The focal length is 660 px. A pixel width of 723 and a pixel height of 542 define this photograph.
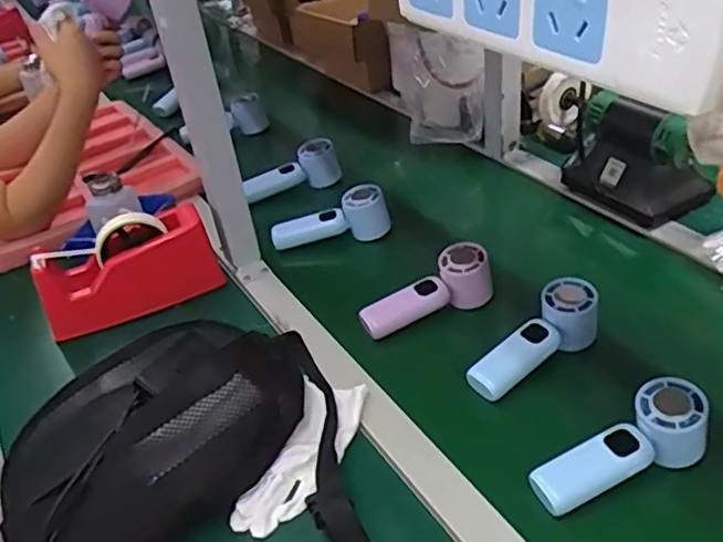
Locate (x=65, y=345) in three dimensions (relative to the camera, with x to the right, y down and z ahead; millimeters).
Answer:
(-335, 84, 748)

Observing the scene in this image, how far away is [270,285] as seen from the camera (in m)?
0.82

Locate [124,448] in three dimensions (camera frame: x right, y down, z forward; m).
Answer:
(-0.201, 0.150, 0.561)

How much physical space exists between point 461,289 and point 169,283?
33.6cm

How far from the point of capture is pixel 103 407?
2.306ft

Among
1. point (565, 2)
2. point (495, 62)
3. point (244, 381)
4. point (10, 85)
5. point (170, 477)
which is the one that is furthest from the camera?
point (10, 85)

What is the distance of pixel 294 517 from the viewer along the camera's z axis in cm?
55.0

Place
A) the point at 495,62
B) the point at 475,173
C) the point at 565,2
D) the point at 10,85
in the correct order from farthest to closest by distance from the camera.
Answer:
the point at 10,85, the point at 475,173, the point at 495,62, the point at 565,2

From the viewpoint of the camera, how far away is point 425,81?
1006 mm

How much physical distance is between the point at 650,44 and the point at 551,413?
46.8 centimetres

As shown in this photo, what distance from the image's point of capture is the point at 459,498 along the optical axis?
1.905 feet

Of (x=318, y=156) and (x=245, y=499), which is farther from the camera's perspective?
(x=318, y=156)

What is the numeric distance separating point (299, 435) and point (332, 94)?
0.91 m

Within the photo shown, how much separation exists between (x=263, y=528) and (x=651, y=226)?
1.879ft

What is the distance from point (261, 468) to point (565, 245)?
58.0 cm

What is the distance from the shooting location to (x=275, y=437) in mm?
575

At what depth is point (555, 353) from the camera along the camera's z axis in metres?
0.65

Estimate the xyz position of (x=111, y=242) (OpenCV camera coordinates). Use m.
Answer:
(-0.287, -0.032, 0.759)

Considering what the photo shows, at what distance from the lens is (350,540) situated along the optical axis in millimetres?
506

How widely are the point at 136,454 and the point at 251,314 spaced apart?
232 mm

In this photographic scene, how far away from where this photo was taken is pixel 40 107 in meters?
0.95

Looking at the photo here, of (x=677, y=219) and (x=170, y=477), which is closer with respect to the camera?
(x=170, y=477)

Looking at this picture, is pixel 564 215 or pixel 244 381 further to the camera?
pixel 564 215
